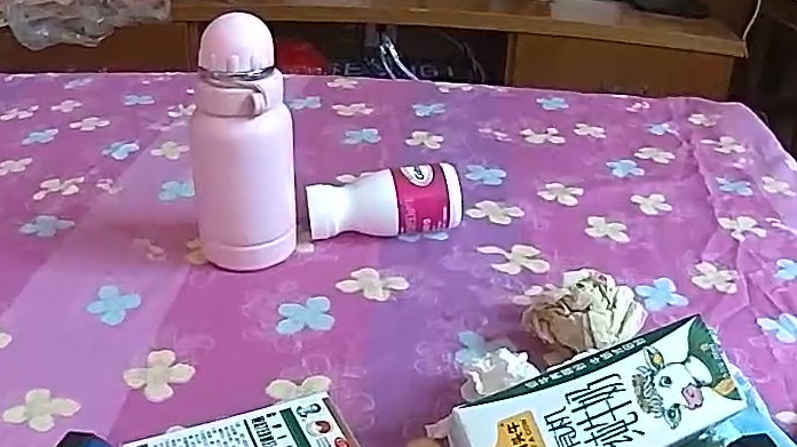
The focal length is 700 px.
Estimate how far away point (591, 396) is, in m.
0.270
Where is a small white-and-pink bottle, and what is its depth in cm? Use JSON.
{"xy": [404, 199], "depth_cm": 49.1}
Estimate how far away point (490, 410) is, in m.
0.269
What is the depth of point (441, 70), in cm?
160.0
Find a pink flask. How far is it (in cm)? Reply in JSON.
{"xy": [239, 121], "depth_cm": 41.8}
